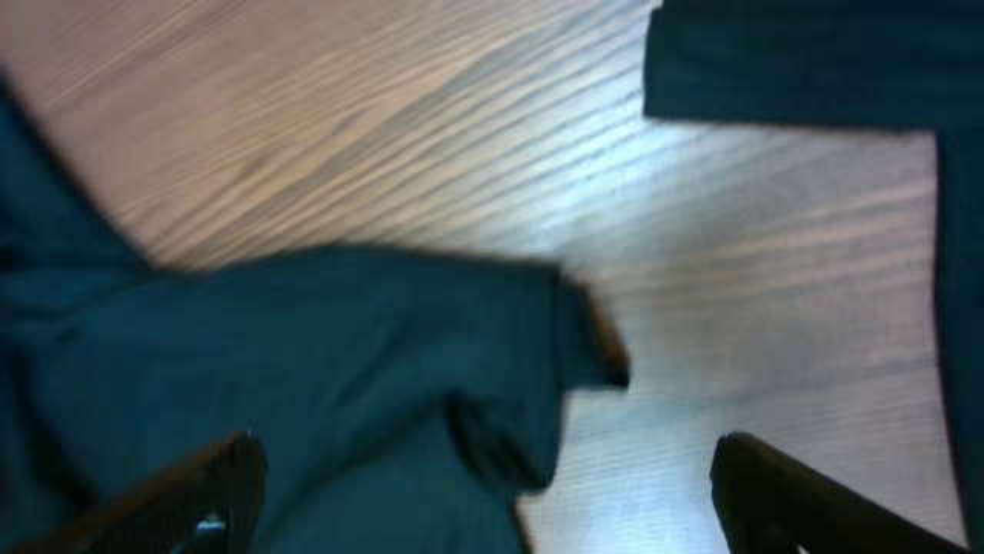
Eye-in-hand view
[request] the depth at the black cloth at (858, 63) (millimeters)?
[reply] From the lens, the black cloth at (858, 63) is about 194 mm away.
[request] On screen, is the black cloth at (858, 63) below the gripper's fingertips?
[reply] No.
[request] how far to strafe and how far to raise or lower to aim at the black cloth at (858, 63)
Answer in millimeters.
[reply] Pointing the fingers straight at the black cloth at (858, 63) calls for a shift of 145 mm to the right and 66 mm up.
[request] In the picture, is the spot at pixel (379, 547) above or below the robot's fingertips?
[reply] In the picture, the spot at pixel (379, 547) is below the robot's fingertips.
